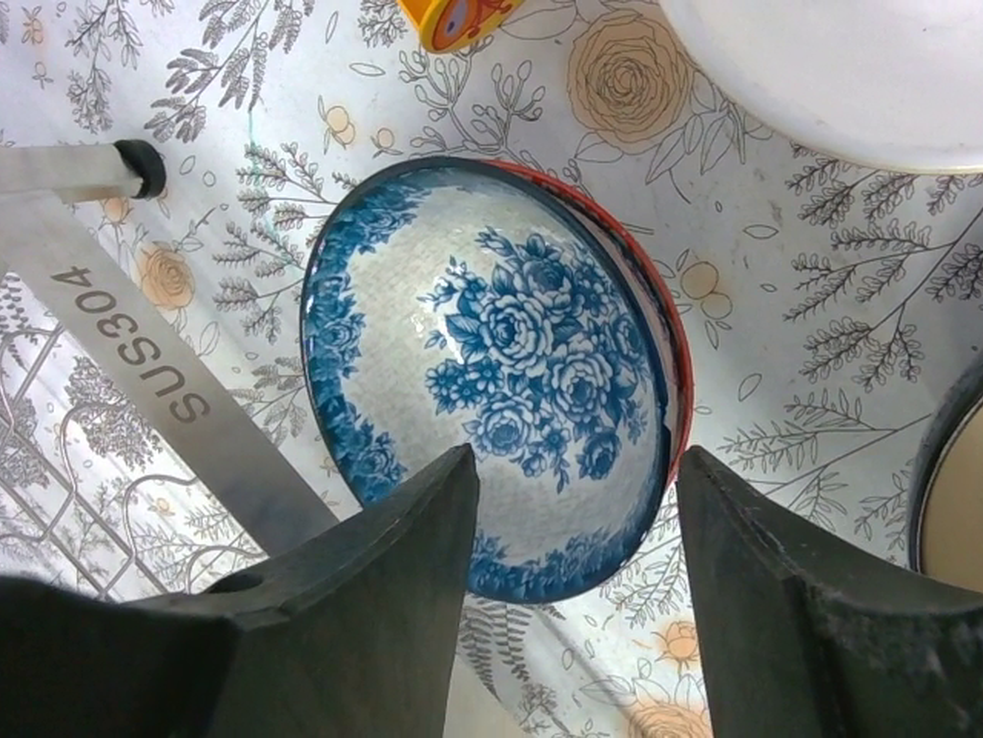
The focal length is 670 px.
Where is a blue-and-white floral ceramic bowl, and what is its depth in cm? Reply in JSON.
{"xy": [479, 345], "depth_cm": 18.2}
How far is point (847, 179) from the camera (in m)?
0.190
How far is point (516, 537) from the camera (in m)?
0.181
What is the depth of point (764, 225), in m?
0.202
